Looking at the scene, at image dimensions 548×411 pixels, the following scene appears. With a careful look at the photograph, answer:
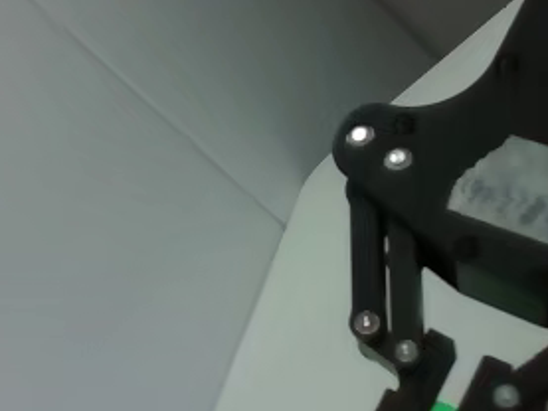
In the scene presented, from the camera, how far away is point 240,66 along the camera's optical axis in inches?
35.44

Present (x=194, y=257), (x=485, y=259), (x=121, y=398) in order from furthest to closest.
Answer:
(x=194, y=257)
(x=121, y=398)
(x=485, y=259)

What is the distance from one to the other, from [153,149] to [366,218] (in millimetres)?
511

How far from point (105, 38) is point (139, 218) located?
5.61 inches

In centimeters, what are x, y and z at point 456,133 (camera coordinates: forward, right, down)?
(25.2, 3.7, -1.5)

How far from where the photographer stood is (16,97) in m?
0.694

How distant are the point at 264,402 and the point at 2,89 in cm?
23.7

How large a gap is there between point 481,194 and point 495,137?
0.013m

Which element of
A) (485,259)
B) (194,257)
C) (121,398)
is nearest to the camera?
(485,259)

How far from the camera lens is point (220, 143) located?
82.7 cm

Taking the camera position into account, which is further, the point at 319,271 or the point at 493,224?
the point at 319,271

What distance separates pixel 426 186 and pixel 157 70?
584 millimetres

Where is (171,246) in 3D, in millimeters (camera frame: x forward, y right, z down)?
(725, -62, 25)

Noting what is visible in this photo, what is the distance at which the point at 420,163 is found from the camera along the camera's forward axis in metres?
0.252

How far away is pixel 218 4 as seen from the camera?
927 millimetres

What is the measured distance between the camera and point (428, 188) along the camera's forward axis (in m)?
0.250

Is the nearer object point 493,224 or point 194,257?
point 493,224

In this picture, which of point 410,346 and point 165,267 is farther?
point 165,267

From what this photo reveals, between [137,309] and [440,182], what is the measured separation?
0.443m

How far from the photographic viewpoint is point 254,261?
78.1 centimetres

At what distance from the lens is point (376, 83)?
1.052 metres

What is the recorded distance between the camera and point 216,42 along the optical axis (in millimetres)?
893

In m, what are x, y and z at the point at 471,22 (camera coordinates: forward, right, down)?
(1.165, 0.185, -0.173)
